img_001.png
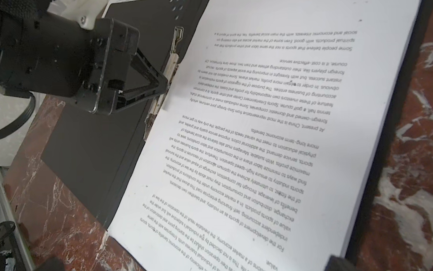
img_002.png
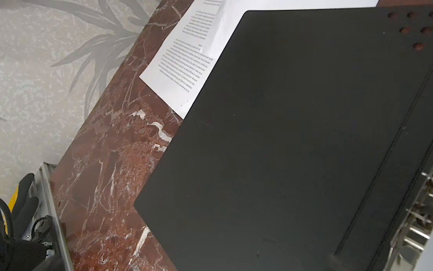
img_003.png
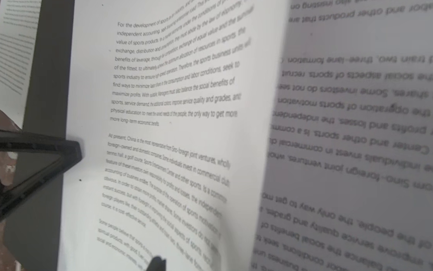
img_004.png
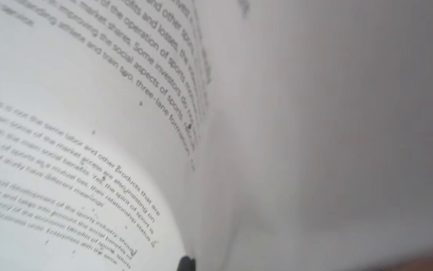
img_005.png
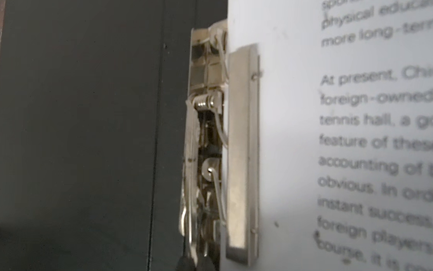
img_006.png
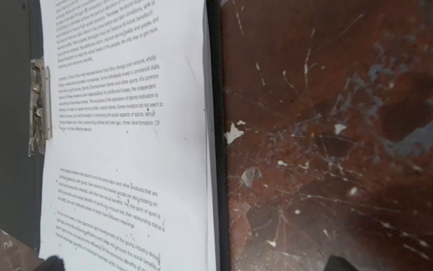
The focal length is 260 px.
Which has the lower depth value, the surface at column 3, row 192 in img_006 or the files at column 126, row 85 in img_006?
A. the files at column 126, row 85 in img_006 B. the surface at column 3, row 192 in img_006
A. the files at column 126, row 85 in img_006
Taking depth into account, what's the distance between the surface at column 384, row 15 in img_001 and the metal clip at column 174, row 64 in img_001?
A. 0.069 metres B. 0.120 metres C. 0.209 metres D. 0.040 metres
C. 0.209 metres
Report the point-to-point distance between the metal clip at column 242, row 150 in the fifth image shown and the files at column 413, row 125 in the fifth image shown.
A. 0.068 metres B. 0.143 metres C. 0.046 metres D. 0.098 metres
C. 0.046 metres
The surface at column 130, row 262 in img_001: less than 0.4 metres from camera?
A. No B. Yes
B. Yes
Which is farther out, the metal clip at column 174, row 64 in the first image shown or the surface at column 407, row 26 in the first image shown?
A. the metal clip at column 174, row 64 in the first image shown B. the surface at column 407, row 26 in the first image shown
A. the metal clip at column 174, row 64 in the first image shown
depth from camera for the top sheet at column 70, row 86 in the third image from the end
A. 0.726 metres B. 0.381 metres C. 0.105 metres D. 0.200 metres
C. 0.105 metres
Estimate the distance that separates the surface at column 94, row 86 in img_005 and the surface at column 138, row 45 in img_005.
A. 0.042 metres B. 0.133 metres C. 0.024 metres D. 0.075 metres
A. 0.042 metres
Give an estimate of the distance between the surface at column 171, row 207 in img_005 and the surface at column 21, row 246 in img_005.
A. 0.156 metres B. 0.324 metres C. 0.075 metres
A. 0.156 metres
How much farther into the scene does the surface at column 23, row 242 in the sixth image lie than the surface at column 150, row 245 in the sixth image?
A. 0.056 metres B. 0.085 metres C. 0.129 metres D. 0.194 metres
C. 0.129 metres
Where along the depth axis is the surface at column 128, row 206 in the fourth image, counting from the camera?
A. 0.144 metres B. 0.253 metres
A. 0.144 metres
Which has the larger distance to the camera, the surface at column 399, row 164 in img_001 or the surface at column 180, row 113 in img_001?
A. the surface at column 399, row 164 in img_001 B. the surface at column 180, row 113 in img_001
B. the surface at column 180, row 113 in img_001
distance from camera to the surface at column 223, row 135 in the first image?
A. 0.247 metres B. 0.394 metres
A. 0.247 metres
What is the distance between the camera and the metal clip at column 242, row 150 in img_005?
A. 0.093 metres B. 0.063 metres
A. 0.093 metres
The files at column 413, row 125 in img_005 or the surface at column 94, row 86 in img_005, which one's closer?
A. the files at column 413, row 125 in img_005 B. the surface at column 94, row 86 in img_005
A. the files at column 413, row 125 in img_005
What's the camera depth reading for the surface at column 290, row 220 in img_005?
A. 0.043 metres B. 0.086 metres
B. 0.086 metres
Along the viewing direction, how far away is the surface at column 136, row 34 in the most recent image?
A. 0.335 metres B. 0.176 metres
B. 0.176 metres
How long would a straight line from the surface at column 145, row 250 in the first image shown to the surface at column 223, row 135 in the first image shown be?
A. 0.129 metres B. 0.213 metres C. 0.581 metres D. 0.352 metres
A. 0.129 metres
